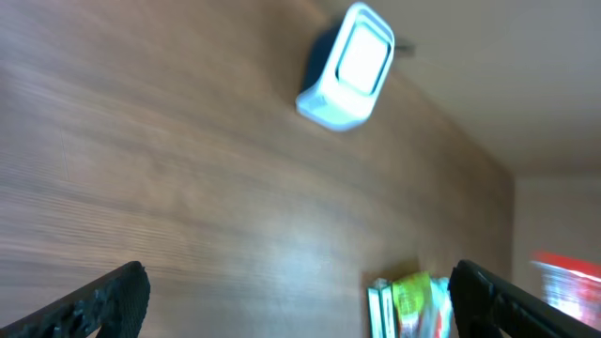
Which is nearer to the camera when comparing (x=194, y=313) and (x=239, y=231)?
(x=194, y=313)

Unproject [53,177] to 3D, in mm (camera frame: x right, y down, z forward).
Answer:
(-196, 6, 239)

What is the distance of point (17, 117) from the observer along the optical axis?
22.8 cm

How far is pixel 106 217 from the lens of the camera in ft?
0.849

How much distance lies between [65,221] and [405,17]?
18.26 inches

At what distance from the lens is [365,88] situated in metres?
0.378

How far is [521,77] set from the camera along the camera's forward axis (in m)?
0.490

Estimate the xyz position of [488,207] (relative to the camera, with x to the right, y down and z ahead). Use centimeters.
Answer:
(47.1, 9.3, 75.8)

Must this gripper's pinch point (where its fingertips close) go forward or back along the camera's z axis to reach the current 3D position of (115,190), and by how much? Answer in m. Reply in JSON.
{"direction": "forward", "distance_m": 0.169}

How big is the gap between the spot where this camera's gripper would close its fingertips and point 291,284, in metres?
0.297

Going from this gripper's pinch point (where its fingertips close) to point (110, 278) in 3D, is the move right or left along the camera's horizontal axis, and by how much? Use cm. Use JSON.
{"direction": "left", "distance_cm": 4.9}

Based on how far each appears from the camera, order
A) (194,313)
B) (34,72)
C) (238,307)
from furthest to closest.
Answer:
(238,307), (194,313), (34,72)

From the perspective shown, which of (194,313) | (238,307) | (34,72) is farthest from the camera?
(238,307)

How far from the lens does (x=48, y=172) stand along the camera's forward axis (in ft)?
0.777

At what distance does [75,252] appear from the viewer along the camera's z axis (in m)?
0.244

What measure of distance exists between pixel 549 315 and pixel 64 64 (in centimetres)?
32.9

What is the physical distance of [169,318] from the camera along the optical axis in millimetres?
284

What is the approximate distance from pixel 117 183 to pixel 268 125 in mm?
171

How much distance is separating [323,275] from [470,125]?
1.630ft

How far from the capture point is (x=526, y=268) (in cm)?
80.8

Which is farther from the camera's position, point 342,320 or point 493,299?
point 342,320

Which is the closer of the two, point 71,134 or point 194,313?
point 71,134

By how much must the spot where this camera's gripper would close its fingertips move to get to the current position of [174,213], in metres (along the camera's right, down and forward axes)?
(-0.121, 0.008, 0.198)

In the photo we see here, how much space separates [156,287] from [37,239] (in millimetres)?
100

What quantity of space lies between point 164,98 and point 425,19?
0.363m

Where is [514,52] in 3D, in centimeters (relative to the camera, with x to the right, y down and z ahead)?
(31.4, -17.4, 44.4)

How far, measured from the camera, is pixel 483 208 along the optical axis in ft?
2.406
